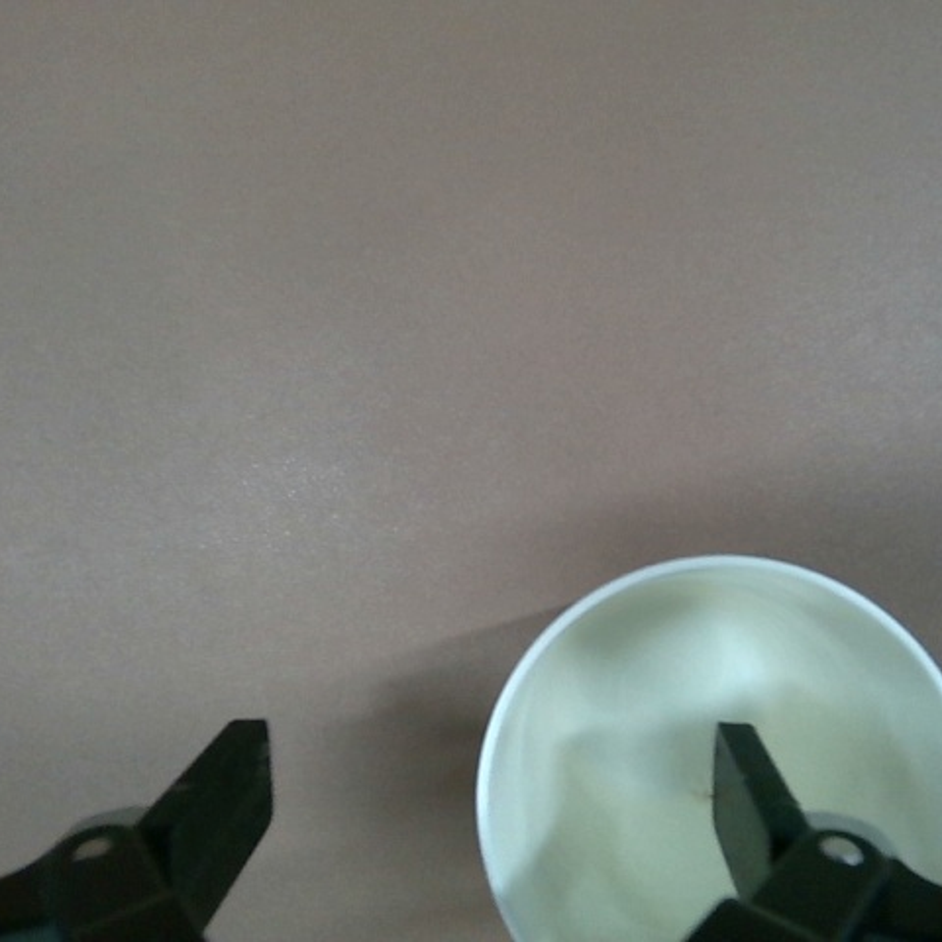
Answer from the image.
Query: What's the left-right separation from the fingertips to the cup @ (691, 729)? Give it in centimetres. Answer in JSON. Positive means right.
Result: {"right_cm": 4.9}
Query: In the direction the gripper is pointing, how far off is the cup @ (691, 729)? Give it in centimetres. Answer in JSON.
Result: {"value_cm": 2.8}
